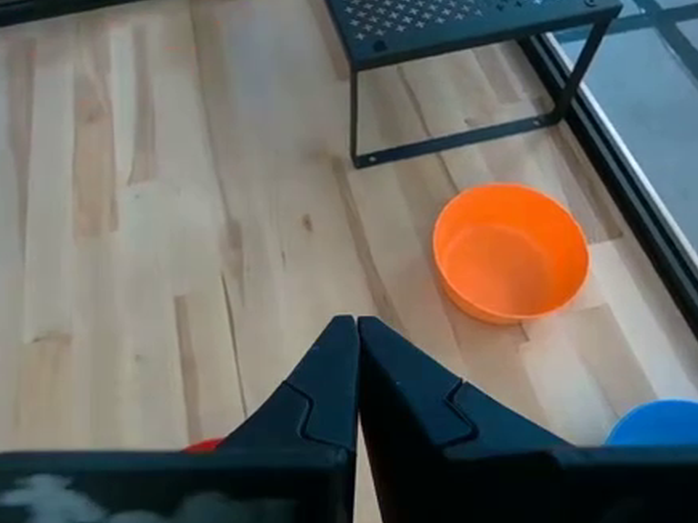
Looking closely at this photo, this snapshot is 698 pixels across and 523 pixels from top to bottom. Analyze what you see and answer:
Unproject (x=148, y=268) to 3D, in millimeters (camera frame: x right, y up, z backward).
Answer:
(-178, -6, -453)

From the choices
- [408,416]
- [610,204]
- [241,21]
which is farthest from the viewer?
[241,21]

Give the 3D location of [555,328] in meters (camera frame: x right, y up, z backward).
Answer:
(0.166, -0.054, -0.433)

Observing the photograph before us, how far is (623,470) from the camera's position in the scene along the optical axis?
36mm

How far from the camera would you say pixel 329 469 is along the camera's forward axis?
0.036 m

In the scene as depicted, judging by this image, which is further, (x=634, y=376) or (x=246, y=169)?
(x=246, y=169)

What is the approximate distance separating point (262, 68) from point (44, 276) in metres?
0.311

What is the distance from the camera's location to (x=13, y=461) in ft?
0.107

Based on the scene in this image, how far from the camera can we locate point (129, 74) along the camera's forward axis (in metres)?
0.564

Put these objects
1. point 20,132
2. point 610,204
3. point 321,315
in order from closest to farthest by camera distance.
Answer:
point 321,315 < point 610,204 < point 20,132

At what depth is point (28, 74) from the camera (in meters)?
0.564

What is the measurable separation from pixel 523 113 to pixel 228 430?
414mm

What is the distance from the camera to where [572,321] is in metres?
0.435

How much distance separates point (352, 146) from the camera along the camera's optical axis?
1.584 ft

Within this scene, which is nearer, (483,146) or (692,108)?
(483,146)

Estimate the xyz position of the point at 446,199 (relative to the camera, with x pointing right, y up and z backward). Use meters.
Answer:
(0.089, 0.057, -0.490)

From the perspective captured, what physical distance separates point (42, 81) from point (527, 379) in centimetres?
58.3

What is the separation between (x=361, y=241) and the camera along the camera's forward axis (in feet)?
1.539

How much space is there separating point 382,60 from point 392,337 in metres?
0.339

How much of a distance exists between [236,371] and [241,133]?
24.5 centimetres

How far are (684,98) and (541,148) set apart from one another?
4.895 ft

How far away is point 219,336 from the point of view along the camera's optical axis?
16.78 inches

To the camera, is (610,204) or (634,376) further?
(610,204)
